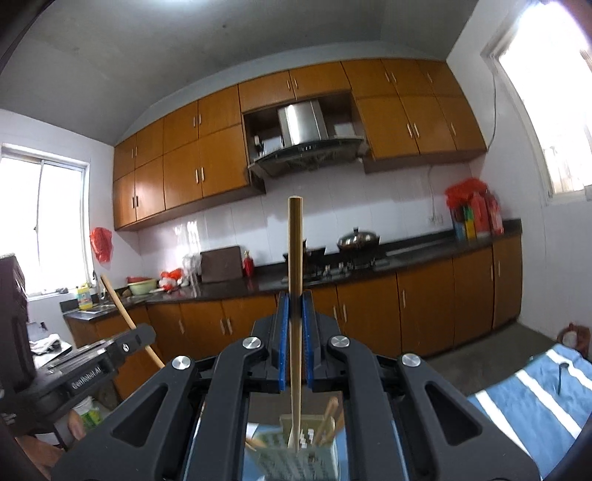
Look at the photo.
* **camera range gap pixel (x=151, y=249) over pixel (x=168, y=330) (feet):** 2
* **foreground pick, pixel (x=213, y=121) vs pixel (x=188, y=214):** pixel (x=213, y=121)
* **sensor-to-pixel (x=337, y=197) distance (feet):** 6
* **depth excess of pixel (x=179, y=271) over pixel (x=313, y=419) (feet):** 6
